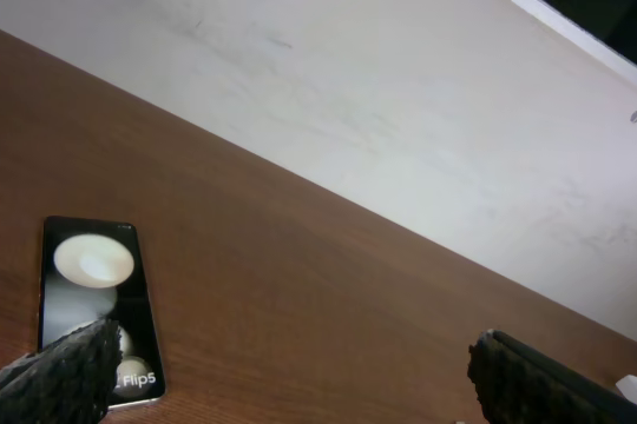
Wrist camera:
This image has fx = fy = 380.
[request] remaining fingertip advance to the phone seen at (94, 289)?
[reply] roughly 154 mm
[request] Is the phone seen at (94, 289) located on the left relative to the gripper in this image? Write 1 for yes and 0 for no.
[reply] 1
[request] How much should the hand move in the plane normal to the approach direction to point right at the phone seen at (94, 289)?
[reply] 152 mm to the left, then 100 mm down
